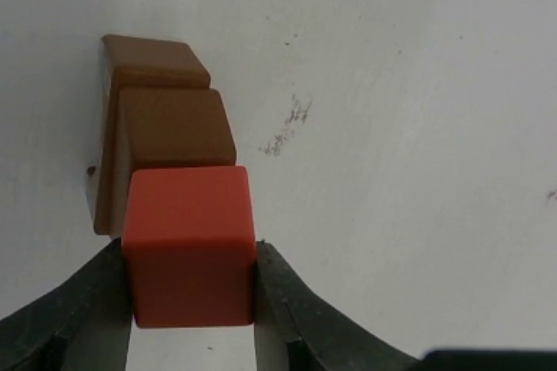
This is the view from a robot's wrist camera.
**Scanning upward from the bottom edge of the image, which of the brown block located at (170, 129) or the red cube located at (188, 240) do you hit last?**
the brown block

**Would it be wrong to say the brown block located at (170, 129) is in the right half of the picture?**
yes

